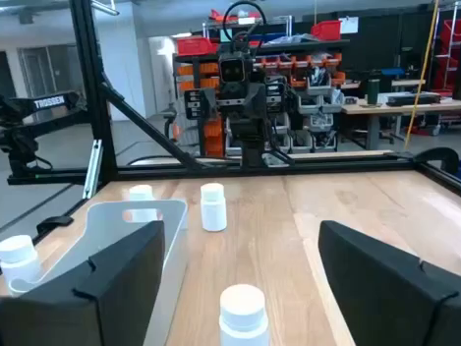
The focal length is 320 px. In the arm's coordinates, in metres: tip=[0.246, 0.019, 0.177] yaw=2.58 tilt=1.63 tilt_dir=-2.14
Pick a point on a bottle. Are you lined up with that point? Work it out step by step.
Bottle: at (244, 323)
Going straight down, the gripper lands: below the picture
Error right in the picture ≈ 0.006 m
Error up in the picture ≈ 0.097 m
Picture right, in the arm's axes = (cos(yaw), sin(yaw)) = (cos(2.58), sin(2.58)) = (-0.846, 0.533)
Picture up, in the arm's axes = (-sin(yaw), cos(yaw)) = (-0.533, -0.846)
Move = error right × picture right + error up × picture up = 0.006 × (-0.846, 0.533) + 0.097 × (-0.533, -0.846) = (-0.057, -0.079) m
Target = tip + move = (0.246, 0.019) + (-0.057, -0.079) = (0.189, -0.060) m
Distance to move = √((-0.057)² + (-0.079)²) = 0.097 m
Lined up (within 0.02 m)? 0.097 ≥ 0.02, so no
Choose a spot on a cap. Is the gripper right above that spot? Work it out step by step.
Cap: at (242, 300)
Going straight down, the gripper lands: below the picture
Error right in the picture ≈ 0.007 m
Error up in the picture ≈ 0.111 m
Picture right, in the arm's axes = (cos(yaw), sin(yaw)) = (cos(2.58), sin(2.58)) = (-0.846, 0.533)
Picture up, in the arm's axes = (-sin(yaw), cos(yaw)) = (-0.533, -0.846)
Move = error right × picture right + error up × picture up = 0.007 × (-0.846, 0.533) + 0.111 × (-0.533, -0.846) = (-0.065, -0.090) m
Target = tip + move = (0.246, 0.019) + (-0.065, -0.090) = (0.181, -0.071) m
Distance to move = √((-0.065)² + (-0.090)²) = 0.111 m
Lined up (within 0.02 m)? 0.111 ≥ 0.02, so no
